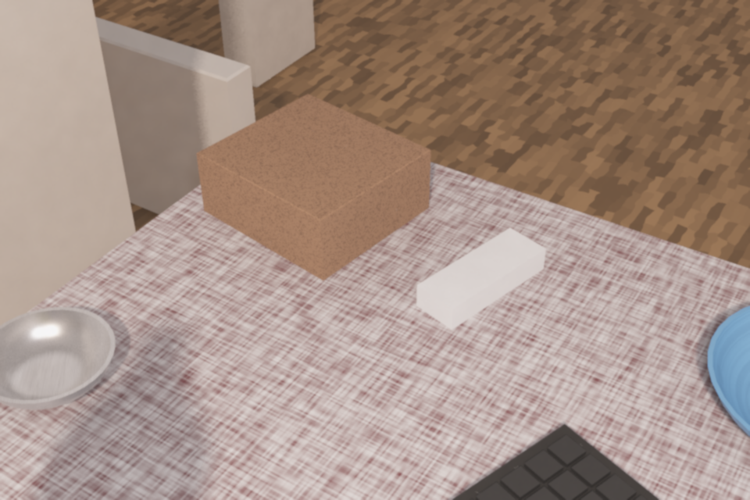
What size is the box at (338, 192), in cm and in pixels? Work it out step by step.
Actual span ≈ 14.9 cm
Edge pixels: (235, 132), (398, 228)
Apparent span = sqrt((398 - 235)^2 + (228 - 132)^2) = 189 px
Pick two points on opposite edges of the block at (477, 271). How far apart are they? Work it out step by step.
Actual span ≈ 3.9 cm
Edge pixels: (466, 255), (496, 299)
Apparent span = sqrt((496 - 466)^2 + (299 - 255)^2) = 53 px
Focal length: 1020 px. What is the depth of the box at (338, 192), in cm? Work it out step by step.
Depth = focal length * actual span / apparent span = 1020 * 14.9 / 189 = 80.4 cm
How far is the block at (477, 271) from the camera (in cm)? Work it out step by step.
Depth = focal length * actual span / apparent span = 1020 * 3.9 / 53 = 75.1 cm
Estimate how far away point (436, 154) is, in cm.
214.9
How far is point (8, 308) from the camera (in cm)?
106.6
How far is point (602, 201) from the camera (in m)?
2.01
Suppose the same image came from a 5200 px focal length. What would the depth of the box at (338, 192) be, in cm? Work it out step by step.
Depth = focal length * actual span / apparent span = 5200 * 14.9 / 189 = 409.9 cm
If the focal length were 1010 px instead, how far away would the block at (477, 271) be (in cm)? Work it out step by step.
Depth = focal length * actual span / apparent span = 1010 * 3.9 / 53 = 74.3 cm
